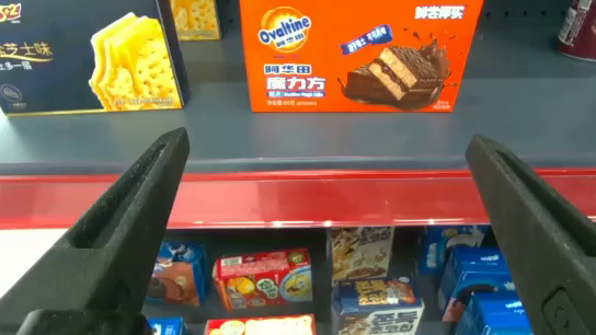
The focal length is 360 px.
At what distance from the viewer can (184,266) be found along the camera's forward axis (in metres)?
0.510

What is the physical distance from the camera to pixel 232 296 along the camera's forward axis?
0.519 meters

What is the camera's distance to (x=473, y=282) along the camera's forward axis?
48.7cm

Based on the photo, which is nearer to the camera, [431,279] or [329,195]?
[329,195]

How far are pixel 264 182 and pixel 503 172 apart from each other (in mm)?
165

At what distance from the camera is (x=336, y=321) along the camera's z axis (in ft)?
1.470

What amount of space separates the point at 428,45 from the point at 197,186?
7.76 inches

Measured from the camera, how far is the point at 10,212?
252mm

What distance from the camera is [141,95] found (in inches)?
11.93

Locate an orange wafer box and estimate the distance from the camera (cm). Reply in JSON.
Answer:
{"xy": [359, 44], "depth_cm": 26.8}

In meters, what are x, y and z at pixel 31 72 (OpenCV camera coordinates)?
(-0.211, -0.075, 0.286)

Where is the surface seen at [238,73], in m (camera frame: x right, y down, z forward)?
(-0.059, -0.094, 0.364)

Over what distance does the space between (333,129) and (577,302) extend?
0.720 feet

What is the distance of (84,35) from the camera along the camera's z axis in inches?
10.69

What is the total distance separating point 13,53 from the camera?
27.6 centimetres

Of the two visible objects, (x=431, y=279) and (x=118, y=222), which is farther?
(x=431, y=279)

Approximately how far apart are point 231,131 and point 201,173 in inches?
1.90

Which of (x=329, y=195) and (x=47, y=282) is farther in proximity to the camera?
(x=329, y=195)
